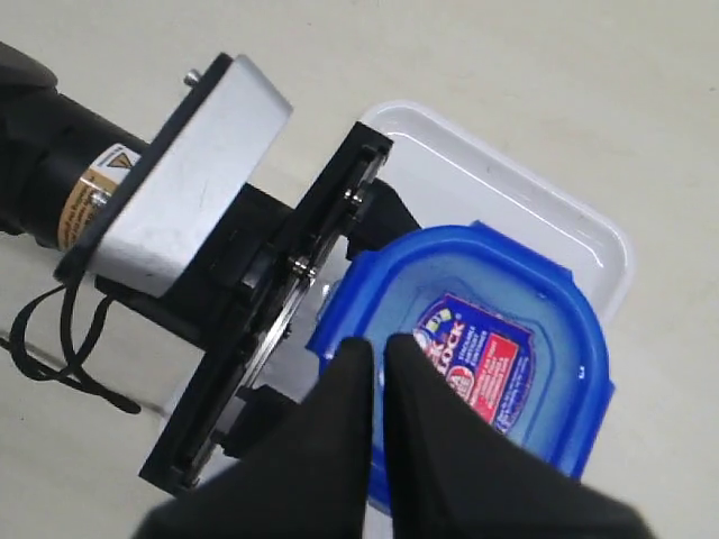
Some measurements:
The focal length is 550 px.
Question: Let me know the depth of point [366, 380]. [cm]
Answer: It's roughly 9.5 cm from the lens.

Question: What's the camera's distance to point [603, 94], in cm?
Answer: The camera is 38.6 cm from point [603, 94].

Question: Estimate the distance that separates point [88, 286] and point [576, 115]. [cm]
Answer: About 33.6 cm apart.

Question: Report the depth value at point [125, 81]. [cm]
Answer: Roughly 36.8 cm.

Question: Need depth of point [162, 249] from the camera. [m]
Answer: 0.152 m, roughly.

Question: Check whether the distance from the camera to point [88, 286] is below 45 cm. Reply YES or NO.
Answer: YES

